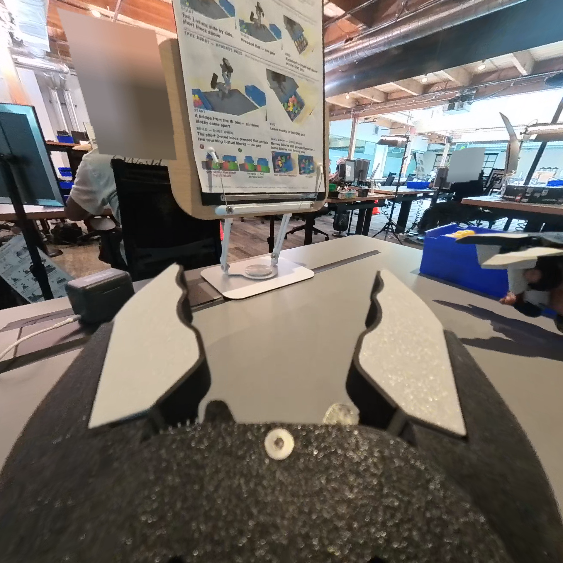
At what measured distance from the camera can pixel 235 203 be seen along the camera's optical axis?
407 mm

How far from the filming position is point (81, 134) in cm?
376.2

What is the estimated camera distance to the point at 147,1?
3393 mm

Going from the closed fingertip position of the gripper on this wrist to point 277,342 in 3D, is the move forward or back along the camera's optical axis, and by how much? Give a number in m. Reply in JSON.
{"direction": "forward", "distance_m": 0.187}

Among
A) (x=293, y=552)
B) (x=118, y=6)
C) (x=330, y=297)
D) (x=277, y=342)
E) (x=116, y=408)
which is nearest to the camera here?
(x=293, y=552)

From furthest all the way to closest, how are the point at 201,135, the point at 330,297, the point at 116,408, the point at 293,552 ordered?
the point at 330,297, the point at 201,135, the point at 116,408, the point at 293,552

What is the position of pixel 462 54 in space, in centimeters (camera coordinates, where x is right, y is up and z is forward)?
(249.5, 312.9, 325.5)

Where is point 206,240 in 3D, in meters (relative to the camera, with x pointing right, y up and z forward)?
(-0.413, 0.228, 1.297)

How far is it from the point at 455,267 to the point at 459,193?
4085 mm

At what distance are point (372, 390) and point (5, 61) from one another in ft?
21.38

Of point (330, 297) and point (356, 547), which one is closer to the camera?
point (356, 547)

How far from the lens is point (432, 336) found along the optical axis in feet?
0.27

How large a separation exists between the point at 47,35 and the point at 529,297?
6.14 m

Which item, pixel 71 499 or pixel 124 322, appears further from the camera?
pixel 124 322

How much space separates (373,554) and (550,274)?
0.44 meters

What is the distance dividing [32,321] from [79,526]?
455mm

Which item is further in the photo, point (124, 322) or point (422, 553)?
point (124, 322)

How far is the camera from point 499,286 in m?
0.48

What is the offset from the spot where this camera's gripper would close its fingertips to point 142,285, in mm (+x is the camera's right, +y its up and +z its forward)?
(-277, -18, 329)

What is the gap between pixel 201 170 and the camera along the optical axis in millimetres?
359

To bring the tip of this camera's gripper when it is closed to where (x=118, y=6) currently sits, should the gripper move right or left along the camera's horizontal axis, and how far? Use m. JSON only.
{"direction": "left", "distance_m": 2.203}

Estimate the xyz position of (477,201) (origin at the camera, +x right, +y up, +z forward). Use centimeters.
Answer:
(124.1, 50.8, 149.5)

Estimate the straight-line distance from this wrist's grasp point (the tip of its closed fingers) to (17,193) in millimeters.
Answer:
1156

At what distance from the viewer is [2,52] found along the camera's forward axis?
11.708ft

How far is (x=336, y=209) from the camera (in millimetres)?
2544

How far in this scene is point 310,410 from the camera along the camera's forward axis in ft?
0.79

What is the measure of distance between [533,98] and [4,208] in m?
7.85
